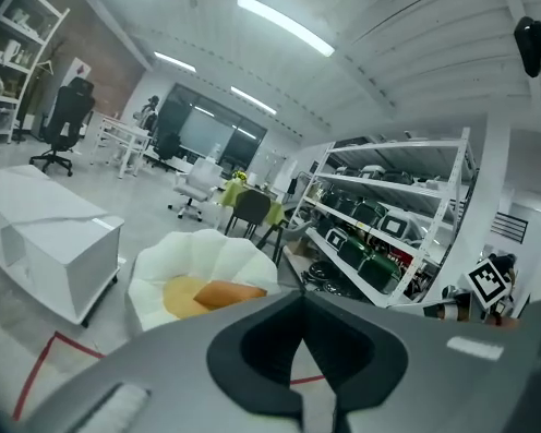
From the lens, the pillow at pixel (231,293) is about 80 cm away.
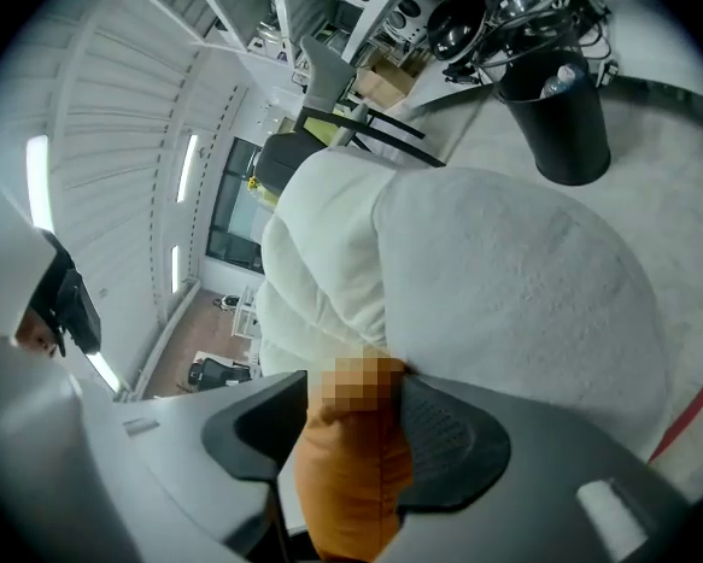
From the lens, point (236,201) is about 413 cm away.
